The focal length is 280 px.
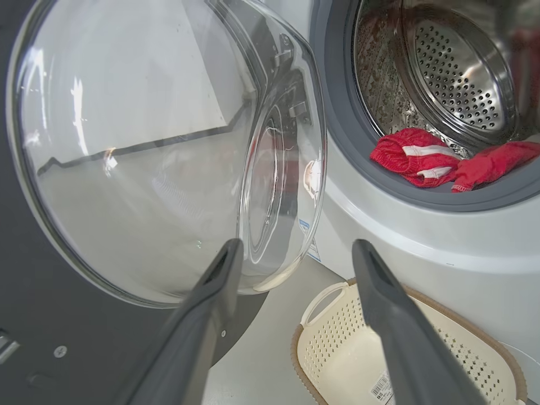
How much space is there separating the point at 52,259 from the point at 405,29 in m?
0.657

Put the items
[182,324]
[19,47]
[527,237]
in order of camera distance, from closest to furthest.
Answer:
[182,324], [19,47], [527,237]

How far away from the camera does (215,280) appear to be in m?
0.079

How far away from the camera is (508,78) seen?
0.456 meters

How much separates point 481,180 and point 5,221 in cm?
40.6

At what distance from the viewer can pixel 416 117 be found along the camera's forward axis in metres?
0.569

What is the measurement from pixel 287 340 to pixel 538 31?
68.4cm

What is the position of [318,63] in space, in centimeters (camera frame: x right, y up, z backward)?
(6.5, 18.6, -36.1)

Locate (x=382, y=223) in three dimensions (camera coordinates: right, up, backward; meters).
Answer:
(0.178, -0.033, -0.426)

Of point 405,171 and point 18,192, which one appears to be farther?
point 405,171

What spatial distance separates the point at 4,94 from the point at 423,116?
0.650m

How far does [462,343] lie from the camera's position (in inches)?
14.74

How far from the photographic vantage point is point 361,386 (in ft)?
1.477

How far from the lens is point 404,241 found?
1.318 feet

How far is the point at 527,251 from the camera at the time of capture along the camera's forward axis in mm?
266

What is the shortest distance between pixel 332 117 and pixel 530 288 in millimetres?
316

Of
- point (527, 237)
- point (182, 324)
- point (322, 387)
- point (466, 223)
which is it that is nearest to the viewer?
point (182, 324)

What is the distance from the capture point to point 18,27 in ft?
0.429

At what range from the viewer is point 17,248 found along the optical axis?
0.146 m

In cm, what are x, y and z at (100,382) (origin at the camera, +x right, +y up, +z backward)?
(-11.6, -12.3, -18.9)

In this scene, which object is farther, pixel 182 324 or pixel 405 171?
pixel 405 171

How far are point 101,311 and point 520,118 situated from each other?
67.9 centimetres
